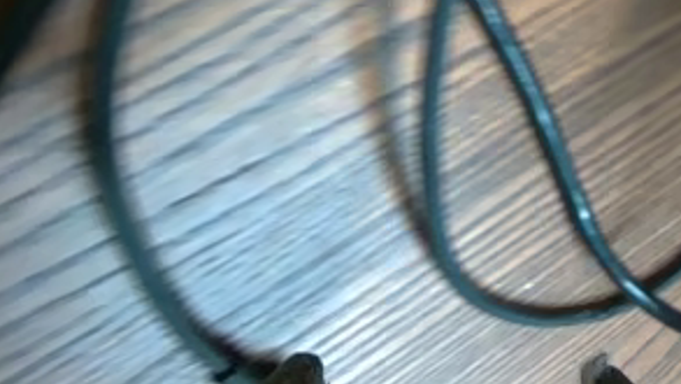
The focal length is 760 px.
Q1. How far is the surface at (389, 247) from me, looking through this camera? No need to be exact. Use a full sentence.
A1. In this image, the depth of the surface at (389, 247) is roughly 6 in.

Q2. Find the distance between the surface at (173, 217) and the camera. No need to be exact. Use a full sentence.
A2. The surface at (173, 217) is at a depth of 5 in.

Q3. Quick one: depth of the surface at (249, 140)? No need to be exact. Use a full sentence.
A3. Measured from the camera, the surface at (249, 140) is 5 in away.

Q4. At what distance from the camera does the surface at (445, 212) appear? No need to be exact. Use a full sentence.
A4. Judging by eye, the surface at (445, 212) is 6 in from the camera.

Q5. delta depth the surface at (558, 352) vs the surface at (370, 198)? No need to be exact. Use a full sentence.
A5. The surface at (558, 352) is farther from the camera than the surface at (370, 198) by 2 in.

Q6. Depth to the surface at (389, 187), please. No need to be exact. Use a full sentence.
A6. In camera coordinates, the surface at (389, 187) has a depth of 6 in.

